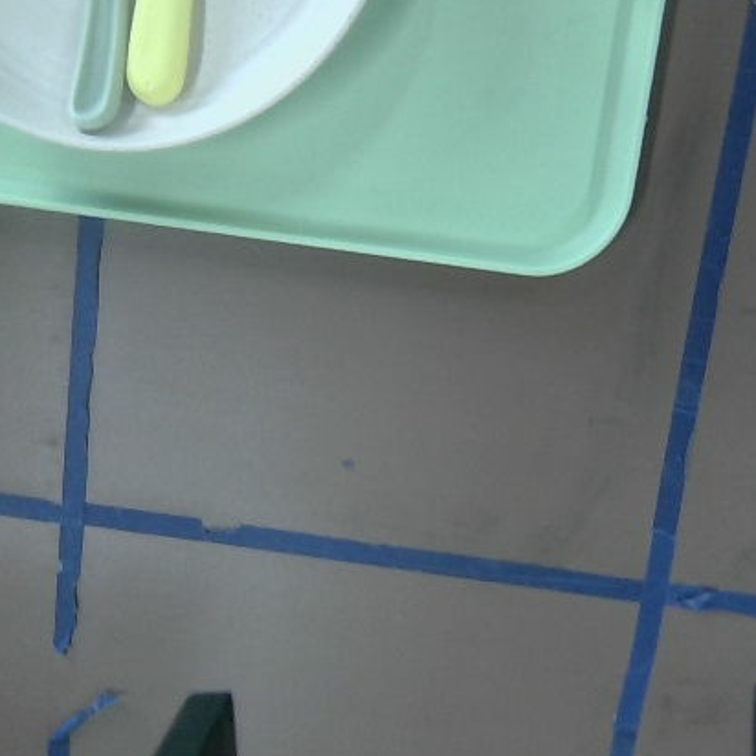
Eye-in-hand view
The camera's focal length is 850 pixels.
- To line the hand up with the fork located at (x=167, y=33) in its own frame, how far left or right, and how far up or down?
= 4.2 inches to the left and 6.8 inches up
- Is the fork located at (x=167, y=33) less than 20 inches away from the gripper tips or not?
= yes
